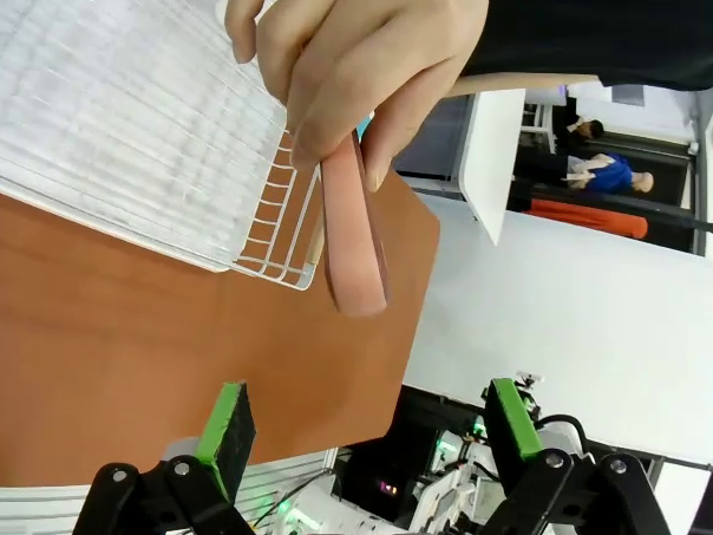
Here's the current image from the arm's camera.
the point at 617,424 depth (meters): 1.4
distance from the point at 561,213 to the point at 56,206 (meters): 2.4
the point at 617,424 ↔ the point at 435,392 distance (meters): 0.8
